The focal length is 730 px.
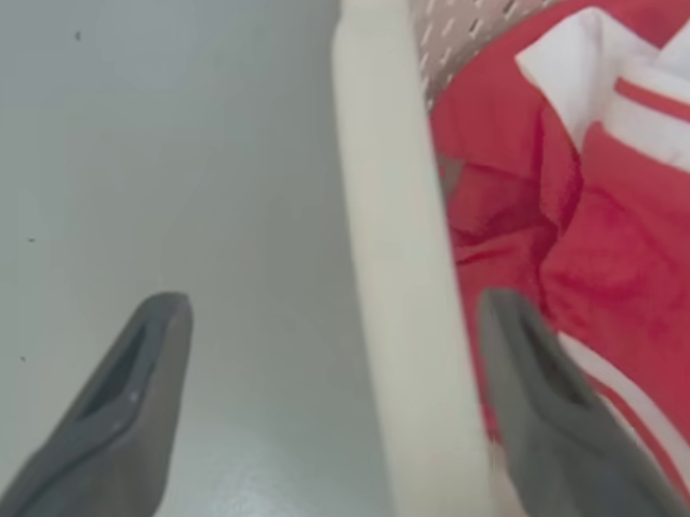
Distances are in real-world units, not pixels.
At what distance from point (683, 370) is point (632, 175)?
4.6cm

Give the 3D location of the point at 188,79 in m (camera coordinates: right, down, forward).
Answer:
(-0.055, -0.062, 0.250)

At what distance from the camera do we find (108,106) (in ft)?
0.82

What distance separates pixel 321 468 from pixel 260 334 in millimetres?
46

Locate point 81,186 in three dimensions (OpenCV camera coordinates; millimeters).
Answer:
(-92, -25, 252)

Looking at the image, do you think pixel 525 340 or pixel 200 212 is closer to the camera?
pixel 525 340

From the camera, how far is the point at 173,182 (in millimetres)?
250

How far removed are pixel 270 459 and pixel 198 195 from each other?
0.296 feet

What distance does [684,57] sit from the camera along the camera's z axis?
15.3cm

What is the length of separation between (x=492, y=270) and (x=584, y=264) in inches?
0.88

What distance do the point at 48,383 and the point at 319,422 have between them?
0.314 feet

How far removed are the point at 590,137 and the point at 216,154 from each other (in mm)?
130

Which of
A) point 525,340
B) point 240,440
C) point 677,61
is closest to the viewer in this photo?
point 525,340

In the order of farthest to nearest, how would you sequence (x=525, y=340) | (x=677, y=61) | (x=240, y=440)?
1. (x=240, y=440)
2. (x=677, y=61)
3. (x=525, y=340)

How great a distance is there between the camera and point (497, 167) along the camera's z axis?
0.605 feet

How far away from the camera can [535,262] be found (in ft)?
0.60

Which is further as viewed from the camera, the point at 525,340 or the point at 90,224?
the point at 90,224

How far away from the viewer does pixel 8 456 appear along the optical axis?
0.25 m

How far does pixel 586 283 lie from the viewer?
17.4 cm

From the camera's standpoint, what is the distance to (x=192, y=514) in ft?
0.78

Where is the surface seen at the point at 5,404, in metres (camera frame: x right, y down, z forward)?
(-0.118, 0.050, 0.255)

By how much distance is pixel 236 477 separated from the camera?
238 mm
